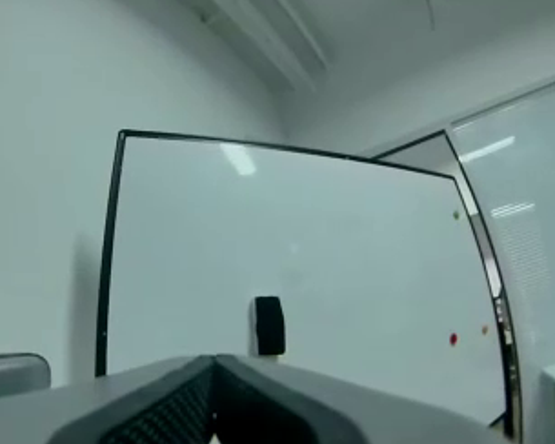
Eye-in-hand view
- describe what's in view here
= A black-framed whiteboard with a dark block-shaped item and a few small coloured dots on it stands in a pale room, with a dark gripper part in the foreground and a glassy panel on the right.
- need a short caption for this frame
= A blank whiteboard with a black eraser on it, seen from a gripper camera.
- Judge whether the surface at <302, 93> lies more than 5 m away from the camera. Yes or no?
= No
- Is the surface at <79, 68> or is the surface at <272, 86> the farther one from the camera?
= surface at <272, 86>
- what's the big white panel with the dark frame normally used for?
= It's normally used for writing and drawing with dry-erase markers.
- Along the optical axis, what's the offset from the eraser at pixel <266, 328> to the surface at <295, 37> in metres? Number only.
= 1.68
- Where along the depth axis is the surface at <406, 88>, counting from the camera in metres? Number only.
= 2.12
